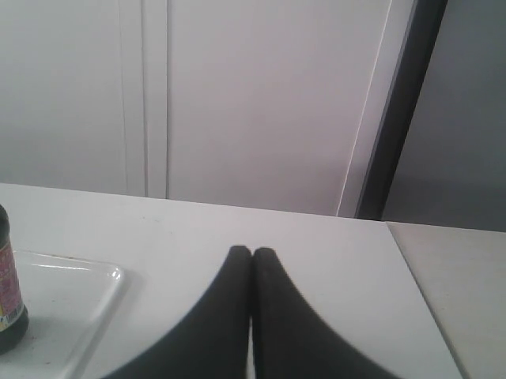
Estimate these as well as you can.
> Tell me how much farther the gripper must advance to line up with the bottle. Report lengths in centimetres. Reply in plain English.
24.2cm ahead.
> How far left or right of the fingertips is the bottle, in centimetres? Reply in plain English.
25.1cm to the left.
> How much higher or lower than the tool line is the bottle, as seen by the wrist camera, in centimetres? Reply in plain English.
20.9cm down.
